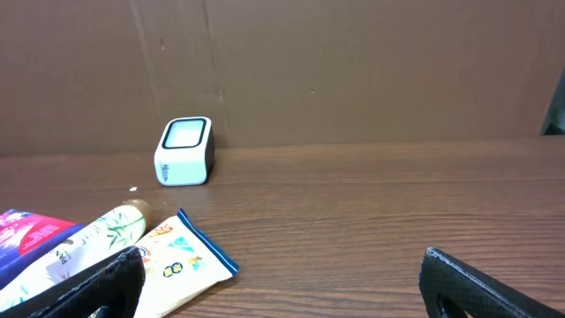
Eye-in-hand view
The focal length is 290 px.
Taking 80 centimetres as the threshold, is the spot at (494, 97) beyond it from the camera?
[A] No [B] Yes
A
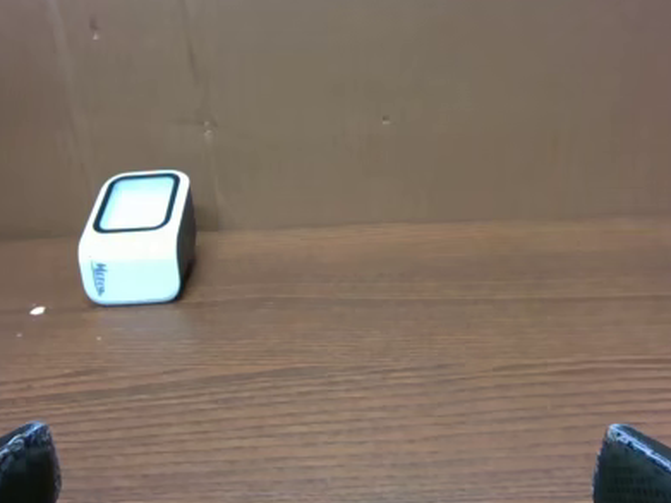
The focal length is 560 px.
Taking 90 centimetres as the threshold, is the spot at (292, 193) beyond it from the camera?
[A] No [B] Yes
A
